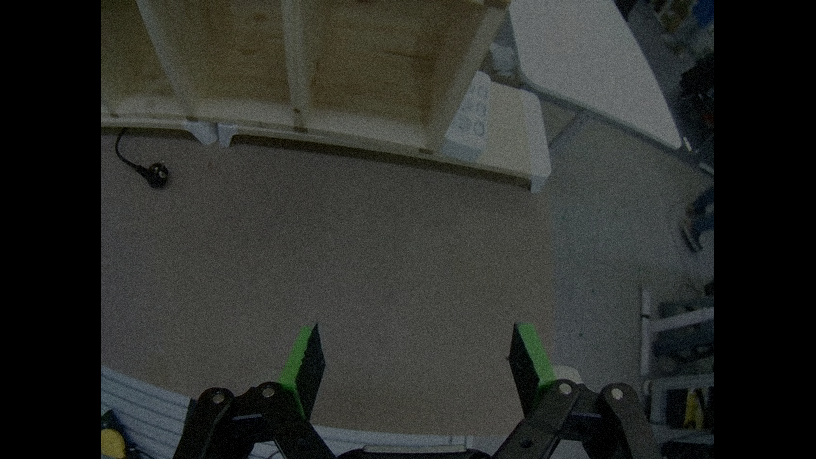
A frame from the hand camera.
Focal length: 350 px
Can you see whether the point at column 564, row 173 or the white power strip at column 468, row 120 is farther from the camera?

The point at column 564, row 173

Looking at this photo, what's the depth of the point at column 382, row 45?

520 millimeters

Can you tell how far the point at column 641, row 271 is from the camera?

1719 millimeters

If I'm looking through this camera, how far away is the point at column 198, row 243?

455 millimeters

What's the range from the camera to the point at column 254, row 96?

474 millimeters

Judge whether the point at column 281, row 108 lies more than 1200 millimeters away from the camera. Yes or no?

No

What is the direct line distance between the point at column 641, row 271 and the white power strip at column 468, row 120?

1806 millimeters

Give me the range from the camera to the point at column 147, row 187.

462 millimeters

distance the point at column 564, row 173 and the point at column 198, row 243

1857 millimeters

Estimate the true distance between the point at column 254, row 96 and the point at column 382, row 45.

225 millimeters

